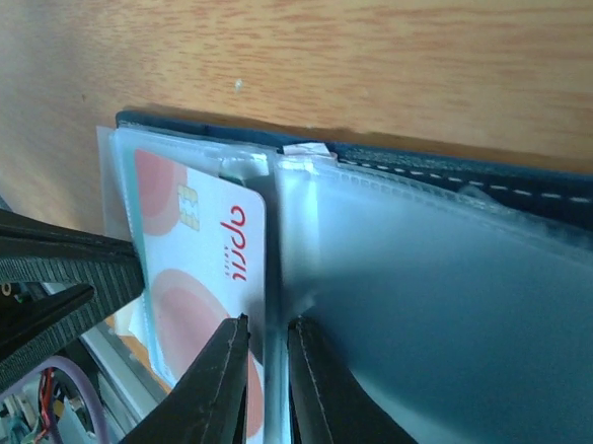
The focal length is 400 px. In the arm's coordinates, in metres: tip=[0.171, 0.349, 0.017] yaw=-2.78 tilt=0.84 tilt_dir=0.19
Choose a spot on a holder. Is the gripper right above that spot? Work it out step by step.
Holder: pixel (512, 180)
Going straight down, the gripper lands at: (268, 339)
Offset right in the picture: about 0.042 m
Offset up in the picture: about 0.047 m
Picture right, in the arm's axes = (cos(yaw), sin(yaw)) = (cos(-2.78), sin(-2.78)) = (-0.935, -0.354)
Picture up, in the arm's axes = (-sin(yaw), cos(yaw)) = (0.354, -0.935)
Move = offset right * picture right + offset up * picture up = 0.042 * (-0.935, -0.354) + 0.047 * (0.354, -0.935) = (-0.023, -0.059) m
Goal = tip + move = (0.171, 0.349) + (-0.023, -0.059) = (0.148, 0.290) m
Distance to move = sqrt((-0.023)^2 + (-0.059)^2) = 0.063 m
Lined up (within 0.02 m)? 0.063 >= 0.02, so no
